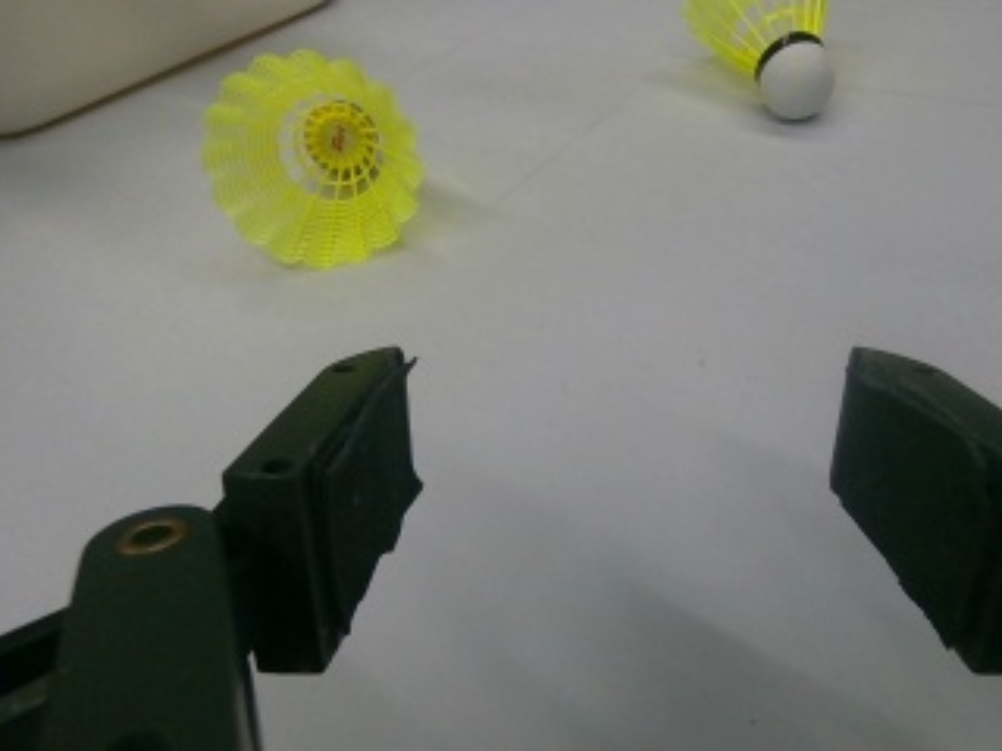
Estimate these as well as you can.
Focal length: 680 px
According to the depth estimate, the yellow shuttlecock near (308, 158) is 9.6 inches from the camera.
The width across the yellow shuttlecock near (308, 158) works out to 2.5 inches.
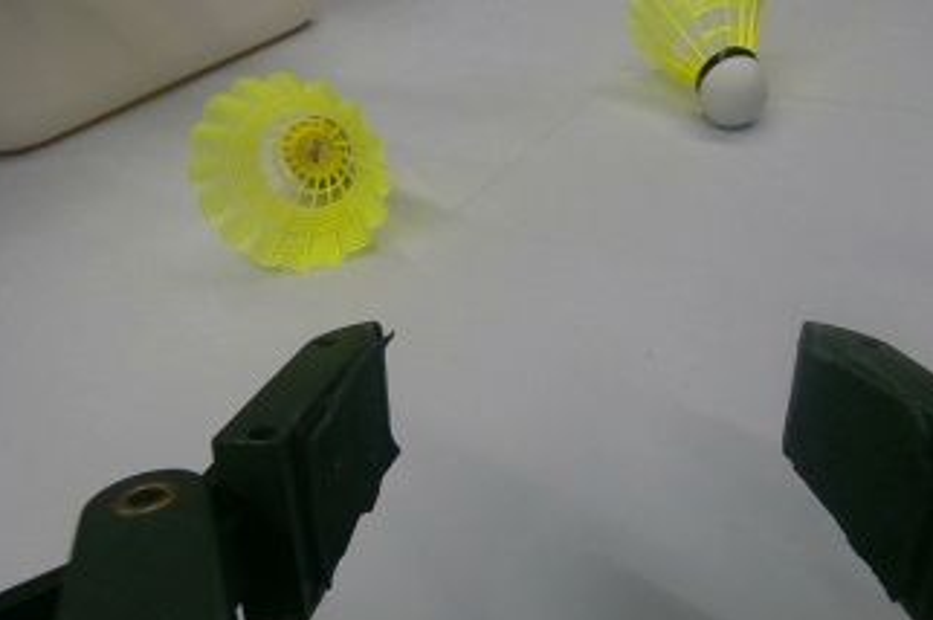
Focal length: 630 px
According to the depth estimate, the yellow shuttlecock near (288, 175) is 9.5 inches from the camera.
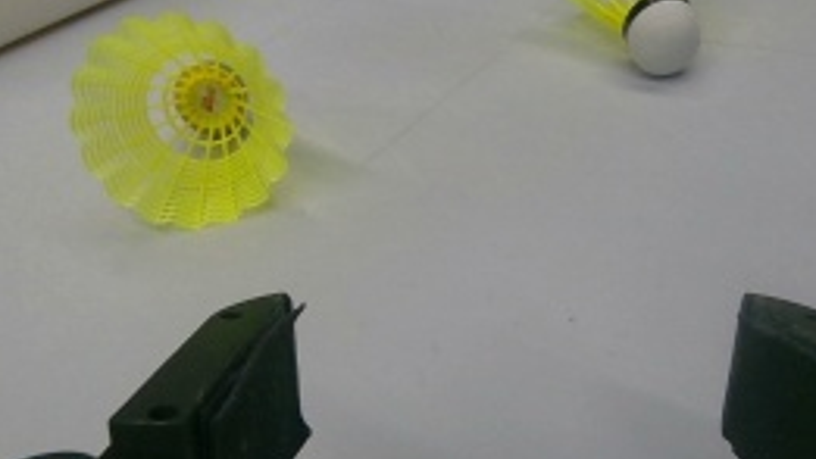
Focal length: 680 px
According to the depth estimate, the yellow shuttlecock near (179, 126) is 9.6 inches from the camera.
